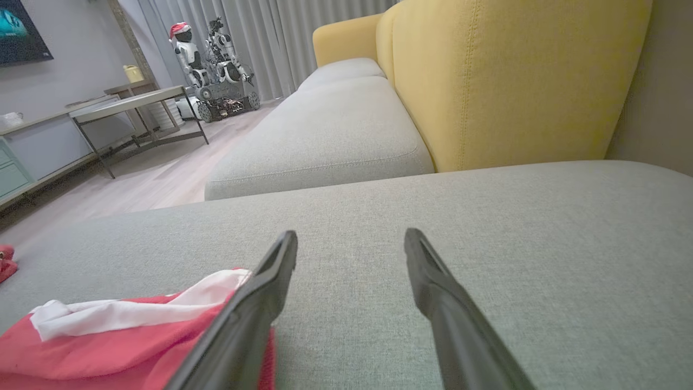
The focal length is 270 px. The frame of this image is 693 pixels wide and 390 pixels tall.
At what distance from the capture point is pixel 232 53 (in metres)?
2.941

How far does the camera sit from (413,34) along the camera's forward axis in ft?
2.417

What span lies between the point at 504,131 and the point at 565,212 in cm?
25.6

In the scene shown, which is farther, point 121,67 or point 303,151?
point 121,67

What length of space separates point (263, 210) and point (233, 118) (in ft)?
10.003

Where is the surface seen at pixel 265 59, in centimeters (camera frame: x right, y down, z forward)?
(-103.4, -198.7, 334.2)

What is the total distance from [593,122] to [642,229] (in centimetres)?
32.3

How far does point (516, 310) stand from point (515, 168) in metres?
0.284

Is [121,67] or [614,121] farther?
[121,67]

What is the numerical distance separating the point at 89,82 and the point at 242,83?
142.8cm

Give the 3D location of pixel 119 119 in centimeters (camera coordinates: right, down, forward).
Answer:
(-199.1, -84.8, 226.8)

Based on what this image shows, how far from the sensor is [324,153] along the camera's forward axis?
61.2 centimetres

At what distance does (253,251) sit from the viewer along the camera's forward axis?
11.67 inches

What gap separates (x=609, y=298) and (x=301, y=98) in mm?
1165

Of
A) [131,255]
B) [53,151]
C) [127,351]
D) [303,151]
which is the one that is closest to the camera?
[127,351]

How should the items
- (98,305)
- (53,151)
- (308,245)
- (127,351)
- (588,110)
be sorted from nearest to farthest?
(127,351) → (98,305) → (308,245) → (588,110) → (53,151)

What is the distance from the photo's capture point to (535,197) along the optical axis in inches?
12.04

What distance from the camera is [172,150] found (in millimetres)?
2246

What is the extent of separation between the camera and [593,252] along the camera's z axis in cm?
22.4

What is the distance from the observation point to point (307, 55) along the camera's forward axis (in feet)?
10.849

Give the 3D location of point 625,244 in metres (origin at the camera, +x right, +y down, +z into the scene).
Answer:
(0.247, 0.025, 0.226)

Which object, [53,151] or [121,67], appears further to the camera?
[121,67]

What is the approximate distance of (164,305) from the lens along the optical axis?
18.5 centimetres
